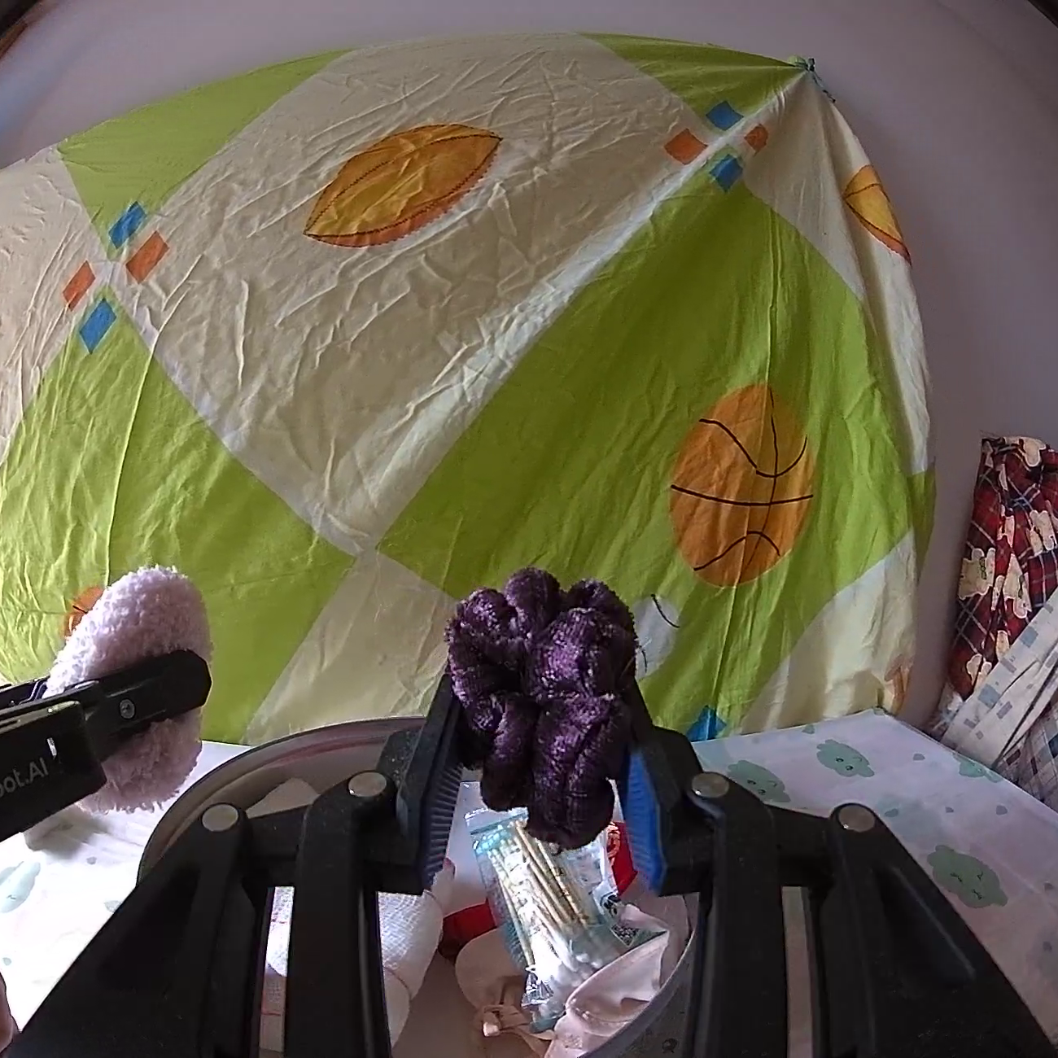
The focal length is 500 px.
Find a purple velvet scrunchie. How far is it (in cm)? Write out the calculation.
Position in the image: (539, 659)
Endpoints: (460, 701), (628, 713)
Size in the image = √((628 - 460)² + (713 - 701)²) = 168 px
True size ≈ 3.5 cm
Distance from the camera = focal length × true size / size in the image = 500 × 3.5 / 168 = 10.4 cm
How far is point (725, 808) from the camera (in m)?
0.068
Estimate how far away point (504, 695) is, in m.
0.102
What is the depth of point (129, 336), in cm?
27.9
